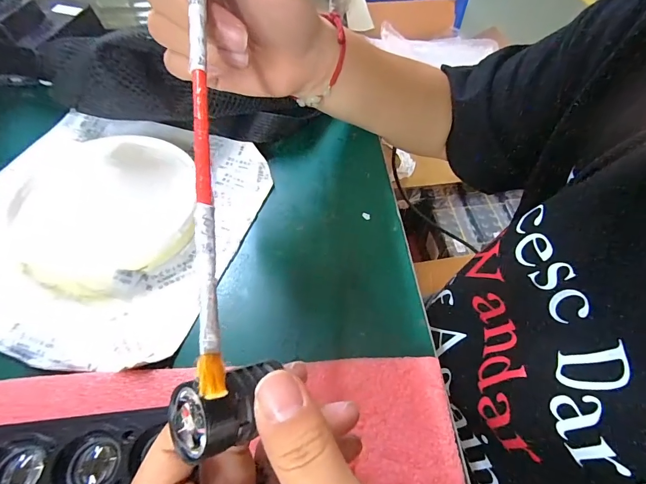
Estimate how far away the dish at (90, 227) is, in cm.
25.2
